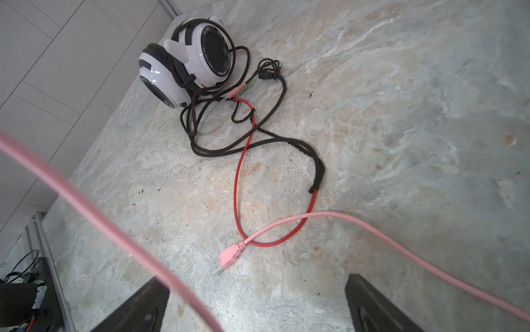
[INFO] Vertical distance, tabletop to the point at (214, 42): 62 mm
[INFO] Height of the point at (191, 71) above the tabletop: 65 mm
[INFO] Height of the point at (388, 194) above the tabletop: 0 mm
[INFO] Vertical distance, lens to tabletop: 194 mm
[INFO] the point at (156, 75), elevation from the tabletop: 84 mm
